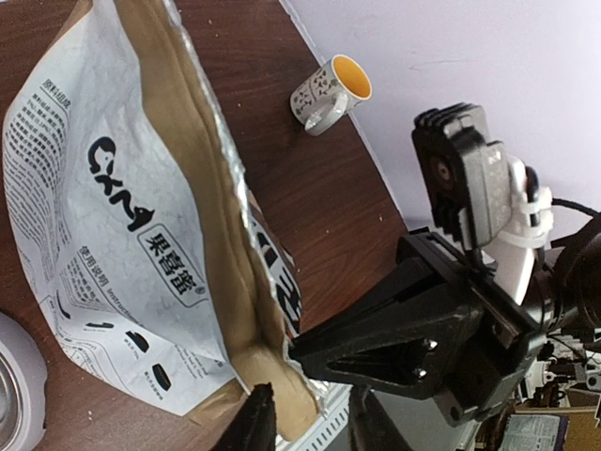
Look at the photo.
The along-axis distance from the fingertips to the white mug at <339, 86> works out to 42.6 cm.
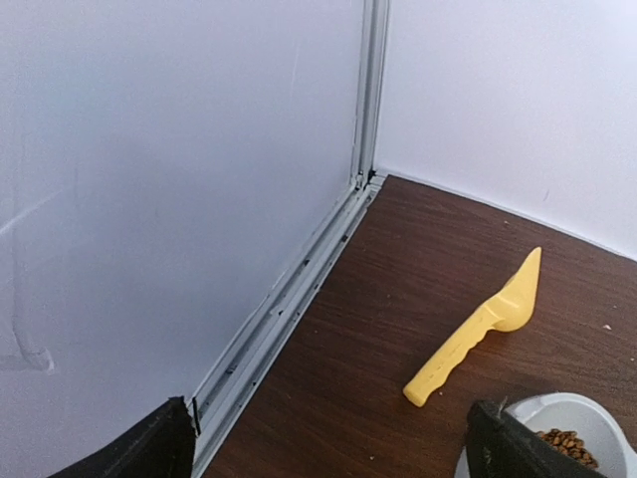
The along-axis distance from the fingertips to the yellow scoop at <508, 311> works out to 17.7 cm.
